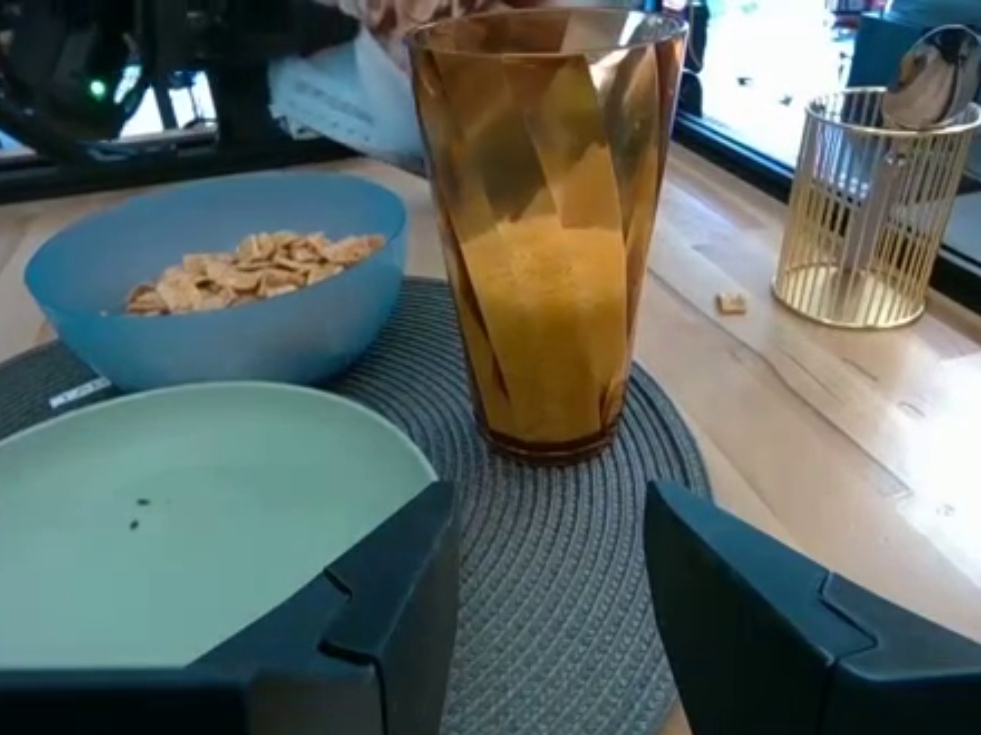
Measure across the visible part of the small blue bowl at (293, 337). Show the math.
Physical span ≈ 16.8 cm
Edges: (28, 288), (402, 273)
Span in pixels = √((402 - 28)² + (288 - 273)²) = 374 px
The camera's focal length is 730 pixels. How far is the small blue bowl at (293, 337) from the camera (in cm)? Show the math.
Depth = focal length × physical span / span in pixels = 730 × 16.8 / 374 = 32.8 cm
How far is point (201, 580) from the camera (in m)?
0.251
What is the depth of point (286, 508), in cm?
27.7
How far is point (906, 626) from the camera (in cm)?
6.5
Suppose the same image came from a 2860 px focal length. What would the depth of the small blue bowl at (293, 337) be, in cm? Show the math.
Depth = focal length × physical span / span in pixels = 2860 × 16.8 / 374 = 128.5 cm
